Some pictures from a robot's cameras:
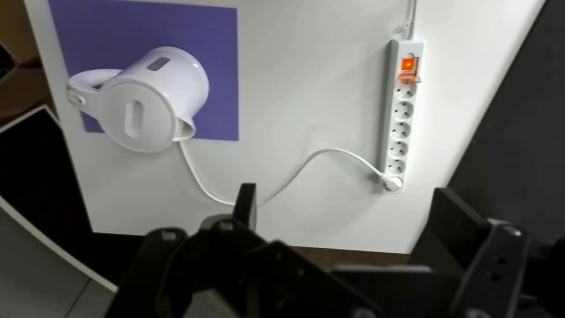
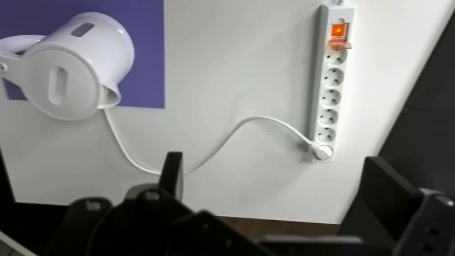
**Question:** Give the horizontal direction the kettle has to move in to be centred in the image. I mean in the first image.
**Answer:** Right.

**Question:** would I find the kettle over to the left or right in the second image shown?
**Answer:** Left.

